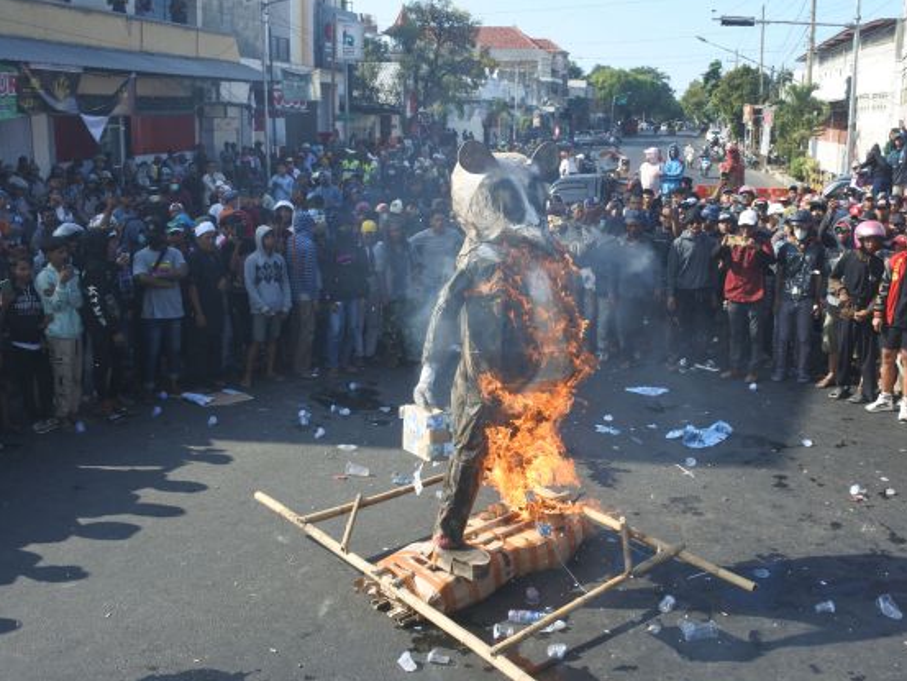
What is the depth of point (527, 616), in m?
5.012
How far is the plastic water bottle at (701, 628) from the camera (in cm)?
490.6
